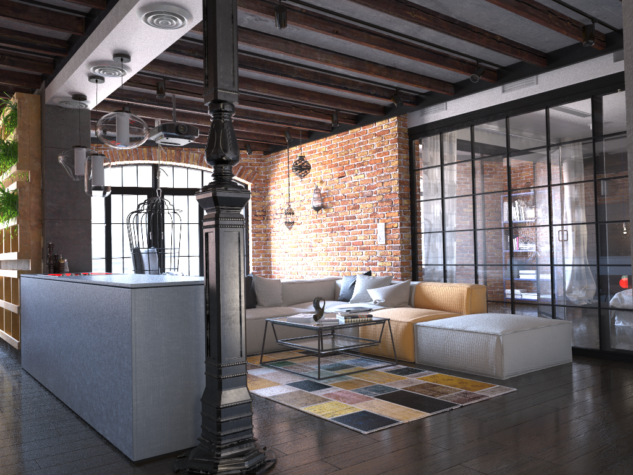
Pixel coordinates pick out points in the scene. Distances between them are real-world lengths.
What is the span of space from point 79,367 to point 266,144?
5.78 m

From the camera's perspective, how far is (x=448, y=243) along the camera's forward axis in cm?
613

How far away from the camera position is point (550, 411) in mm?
3254

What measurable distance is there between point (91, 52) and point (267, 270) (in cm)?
529

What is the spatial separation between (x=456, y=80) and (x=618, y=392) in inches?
133

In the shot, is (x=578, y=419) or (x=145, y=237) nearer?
(x=578, y=419)

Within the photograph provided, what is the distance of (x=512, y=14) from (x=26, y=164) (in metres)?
4.41

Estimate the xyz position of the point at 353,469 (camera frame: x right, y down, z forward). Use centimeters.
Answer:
(17, 102, 245)

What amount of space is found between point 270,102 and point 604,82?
335 cm

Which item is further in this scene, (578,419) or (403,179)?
(403,179)

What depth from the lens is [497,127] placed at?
5617 mm

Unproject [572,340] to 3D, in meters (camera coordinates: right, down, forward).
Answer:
(2.34, 0.91, 5.00)

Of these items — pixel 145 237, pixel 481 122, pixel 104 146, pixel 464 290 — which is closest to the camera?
pixel 464 290

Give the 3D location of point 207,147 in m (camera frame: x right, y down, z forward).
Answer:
(-0.51, -0.44, 2.55)

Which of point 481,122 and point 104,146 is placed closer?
point 481,122

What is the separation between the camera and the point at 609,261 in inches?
187

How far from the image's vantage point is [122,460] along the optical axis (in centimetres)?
261

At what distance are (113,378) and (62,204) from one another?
9.57 feet

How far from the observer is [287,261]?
831cm

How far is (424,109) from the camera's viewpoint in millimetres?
6355

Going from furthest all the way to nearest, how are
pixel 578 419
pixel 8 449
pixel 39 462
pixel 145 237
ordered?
pixel 145 237 → pixel 578 419 → pixel 8 449 → pixel 39 462

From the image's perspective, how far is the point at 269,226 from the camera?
8.72m

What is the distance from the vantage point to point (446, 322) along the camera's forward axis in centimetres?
462
